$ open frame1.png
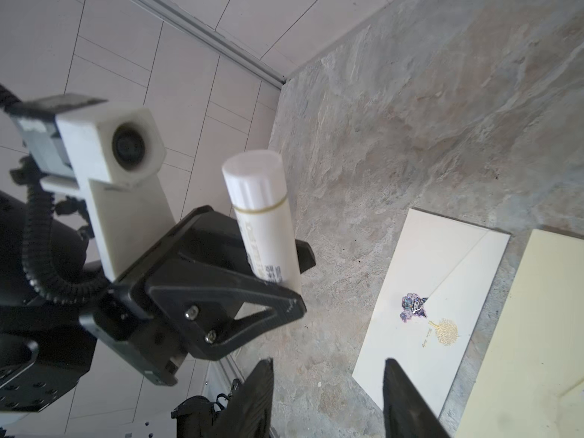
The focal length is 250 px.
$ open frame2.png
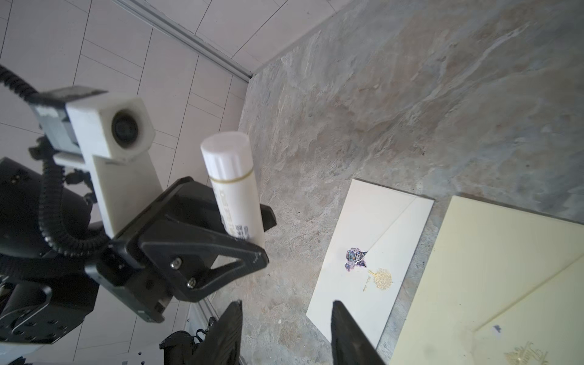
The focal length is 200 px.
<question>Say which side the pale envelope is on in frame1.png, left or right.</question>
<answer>Right.</answer>
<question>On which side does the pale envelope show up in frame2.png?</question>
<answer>Right.</answer>
